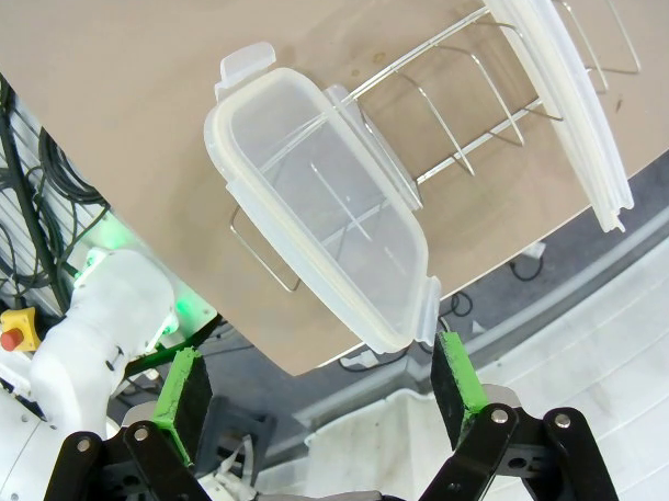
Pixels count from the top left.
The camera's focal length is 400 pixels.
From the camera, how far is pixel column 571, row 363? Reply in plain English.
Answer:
The depth of pixel column 571, row 363 is 119.3 centimeters.
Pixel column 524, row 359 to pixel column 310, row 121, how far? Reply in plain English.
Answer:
In the real scene, pixel column 524, row 359 and pixel column 310, row 121 are separated by 141.5 centimeters, point to point.
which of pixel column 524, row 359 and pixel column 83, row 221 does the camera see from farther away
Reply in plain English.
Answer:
Between pixel column 524, row 359 and pixel column 83, row 221, the greater distance from the camera belongs to pixel column 524, row 359.
